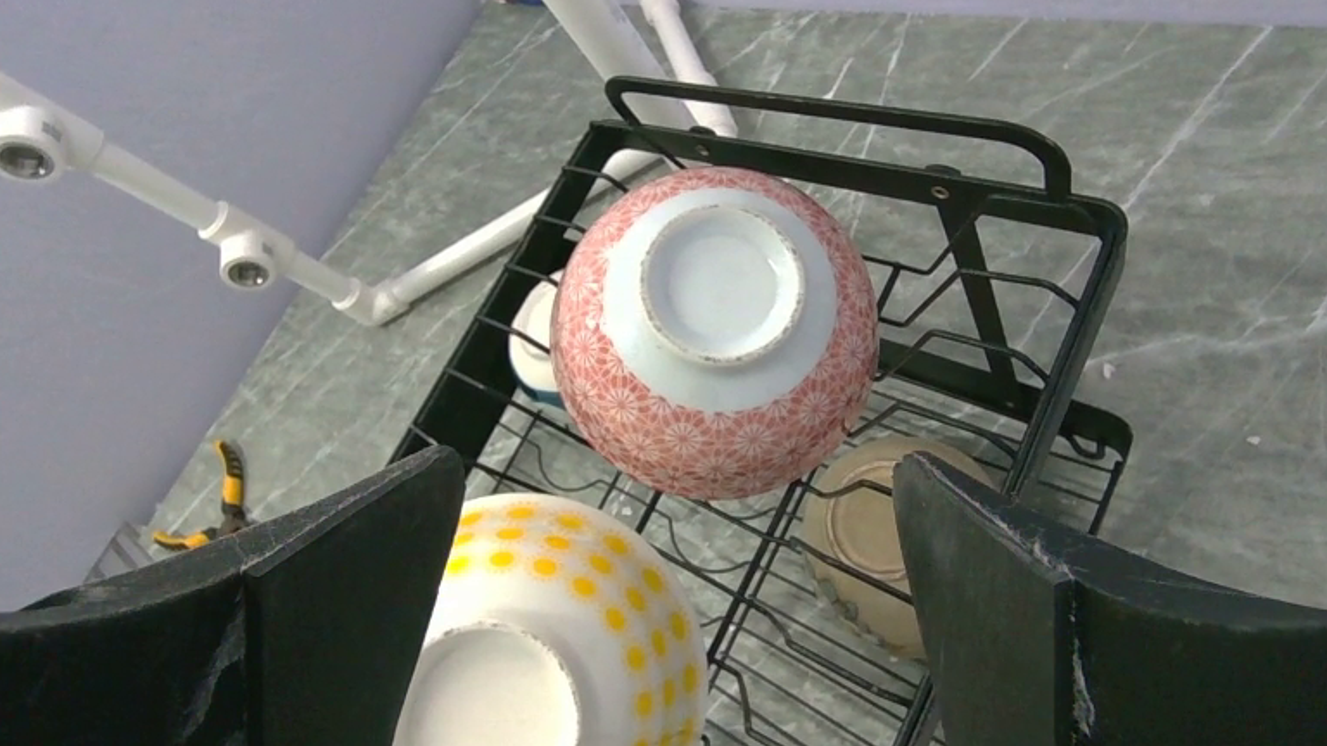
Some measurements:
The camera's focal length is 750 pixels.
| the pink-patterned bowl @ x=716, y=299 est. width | 103 mm |
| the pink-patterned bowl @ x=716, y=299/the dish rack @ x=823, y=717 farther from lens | the dish rack |
